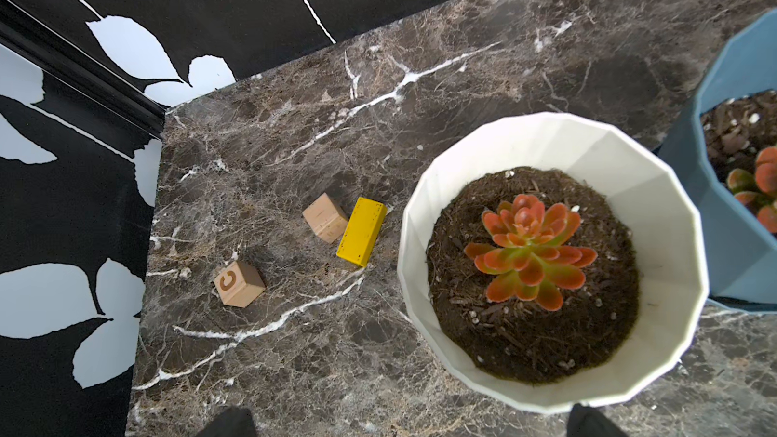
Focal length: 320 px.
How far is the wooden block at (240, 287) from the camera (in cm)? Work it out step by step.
Actual size: about 3.9 cm
Endpoints: (225, 268), (251, 301)
Apparent size = sqrt((251 - 225)^2 + (301 - 268)^2) = 42 px
Depth = focal length * actual size / apparent size = 320 * 3.9 / 42 = 29.7 cm
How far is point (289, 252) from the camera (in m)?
0.340
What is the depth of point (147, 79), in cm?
44.0
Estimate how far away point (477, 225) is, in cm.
20.6
